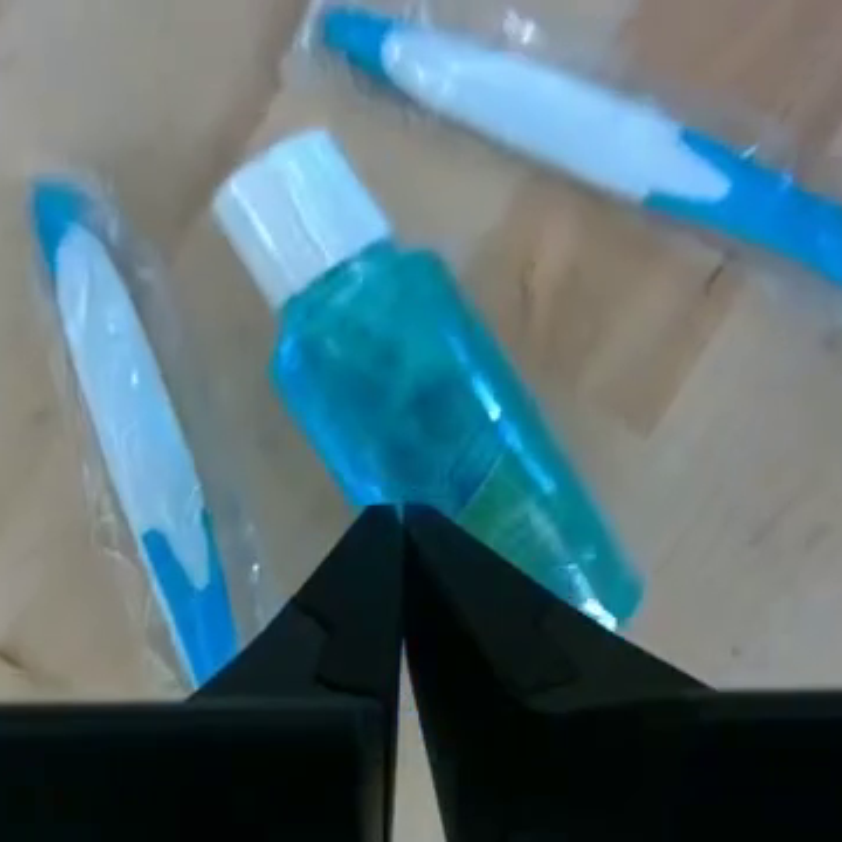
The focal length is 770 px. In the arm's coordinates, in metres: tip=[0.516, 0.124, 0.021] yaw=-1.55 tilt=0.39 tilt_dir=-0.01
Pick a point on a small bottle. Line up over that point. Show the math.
Small bottle: at (408, 401)
Going straight down, the gripper lands at: (401, 527)
Error right in the picture ≈ -0.001 m
Error up in the picture ≈ 0.020 m
Picture right, in the arm's axes = (cos(yaw), sin(yaw)) = (cos(-1.55), sin(-1.55)) = (0.021, -1.000)
Picture up, in the arm's axes = (-sin(yaw), cos(yaw)) = (1.000, 0.021)
Move = error right * picture right + error up * picture up = -0.001 * (0.021, -1.000) + 0.020 * (1.000, 0.021) = (0.020, 0.001) m
Target = tip + move = (0.516, 0.124) + (0.020, 0.001) = (0.536, 0.125) m
Distance to move = sqrt(0.020^2 + 0.001^2) = 0.02002 m
Lined up already (within 0.02 m)? 0.02002 >= 0.02, so no
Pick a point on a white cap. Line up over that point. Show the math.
White cap: at (300, 214)
Going straight down, the gripper lands at: (401, 527)
Error right in the picture ≈ -0.016 m
Error up in the picture ≈ 0.047 m
Picture right, in the arm's axes = (cos(yaw), sin(yaw)) = (cos(-1.55), sin(-1.55)) = (0.021, -1.000)
Picture up, in the arm's axes = (-sin(yaw), cos(yaw)) = (1.000, 0.021)
Move = error right * picture right + error up * picture up = -0.016 * (0.021, -1.000) + 0.047 * (1.000, 0.021) = (0.047, 0.017) m
Target = tip + move = (0.516, 0.124) + (0.047, 0.017) = (0.563, 0.141) m
Distance to move = sqrt(0.047^2 + 0.017^2) = 0.050 m
Lined up already (within 0.02 m)? 0.050 >= 0.02, so no
